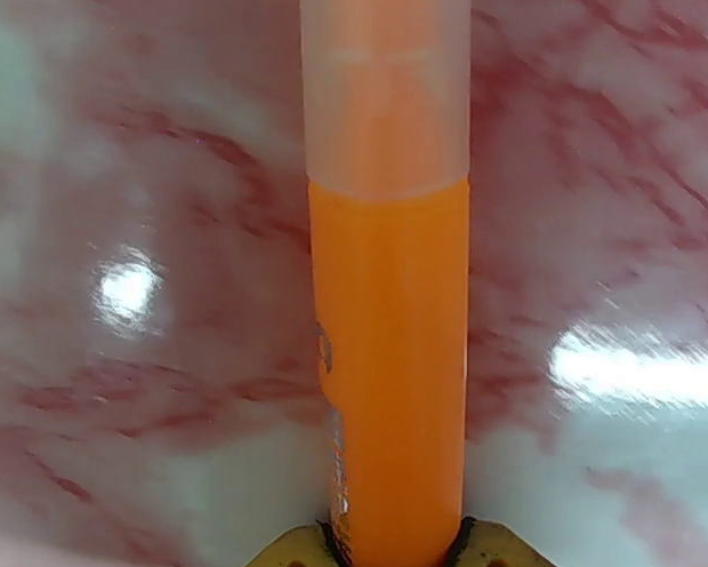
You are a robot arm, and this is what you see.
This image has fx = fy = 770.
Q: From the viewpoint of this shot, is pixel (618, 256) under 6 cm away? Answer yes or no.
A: No.
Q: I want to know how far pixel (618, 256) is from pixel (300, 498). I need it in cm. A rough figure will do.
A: 5 cm.
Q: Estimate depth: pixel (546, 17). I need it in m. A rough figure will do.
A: 0.07 m.
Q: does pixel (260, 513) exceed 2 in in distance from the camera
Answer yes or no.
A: Yes.
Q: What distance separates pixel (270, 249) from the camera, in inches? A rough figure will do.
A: 3 in.
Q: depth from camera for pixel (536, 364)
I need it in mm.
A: 88 mm.
